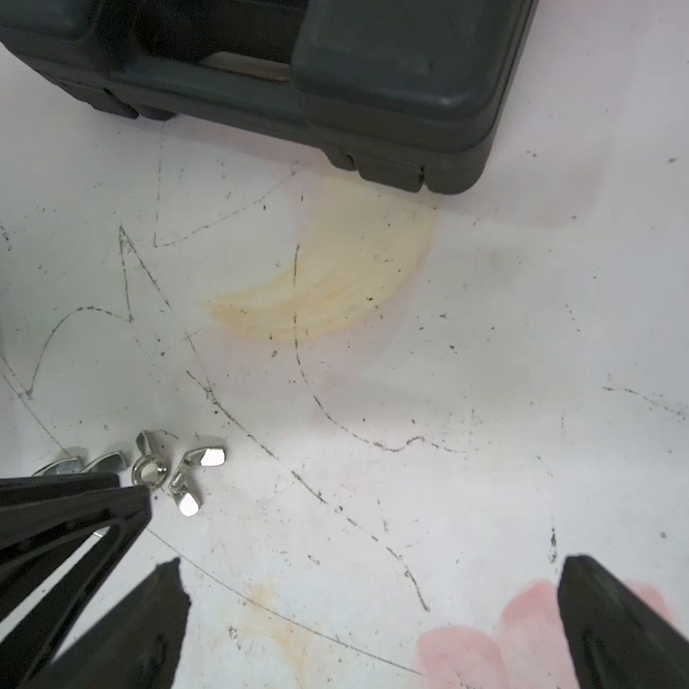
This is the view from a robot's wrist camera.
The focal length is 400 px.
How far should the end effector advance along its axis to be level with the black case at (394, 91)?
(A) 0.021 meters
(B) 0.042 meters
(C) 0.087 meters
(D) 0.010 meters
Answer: C
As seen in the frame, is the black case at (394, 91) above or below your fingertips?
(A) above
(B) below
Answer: A
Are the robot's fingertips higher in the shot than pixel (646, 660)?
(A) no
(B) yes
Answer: B
